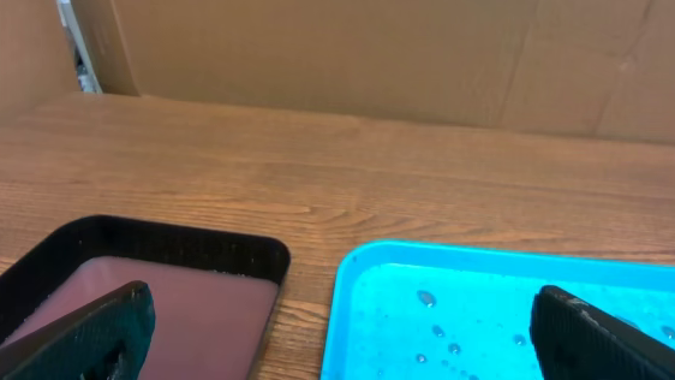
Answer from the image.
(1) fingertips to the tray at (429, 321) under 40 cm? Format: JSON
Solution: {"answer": true}
